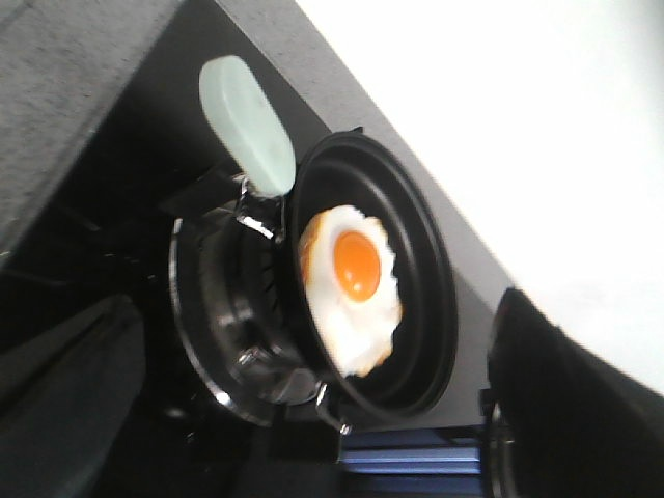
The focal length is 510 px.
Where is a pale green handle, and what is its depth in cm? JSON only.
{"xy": [247, 125], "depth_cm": 19.1}
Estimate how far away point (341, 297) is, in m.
0.277
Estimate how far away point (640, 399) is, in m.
0.069
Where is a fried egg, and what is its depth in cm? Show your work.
Pixel: (352, 285)
Opposite edges: (340, 205), (363, 376)
Size in pixels = sqrt((363 - 340)^2 + (376 - 205)^2) = 173 px
True size: about 9.8 cm
Distance from the camera = focal length * true size / size in pixels = 510 * 9.8 / 173 = 28.9 cm
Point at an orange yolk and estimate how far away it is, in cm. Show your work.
Pixel: (358, 265)
Opposite edges: (357, 231), (357, 301)
Size in pixels = 301 - 231 = 70 px
True size: about 4.1 cm
Distance from the camera = focal length * true size / size in pixels = 510 * 4.1 / 70 = 29.9 cm
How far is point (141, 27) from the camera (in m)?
0.319
